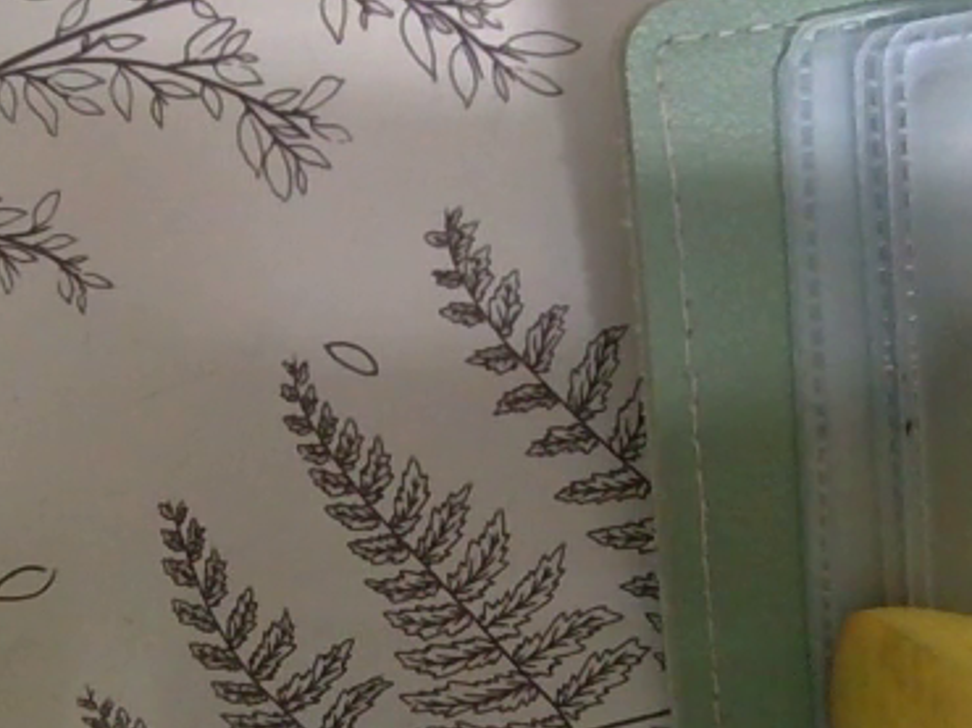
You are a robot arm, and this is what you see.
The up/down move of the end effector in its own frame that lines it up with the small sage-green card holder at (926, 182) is 0.04 m up.
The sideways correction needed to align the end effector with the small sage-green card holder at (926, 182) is 0.04 m to the right.
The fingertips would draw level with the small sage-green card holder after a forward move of 0.01 m.
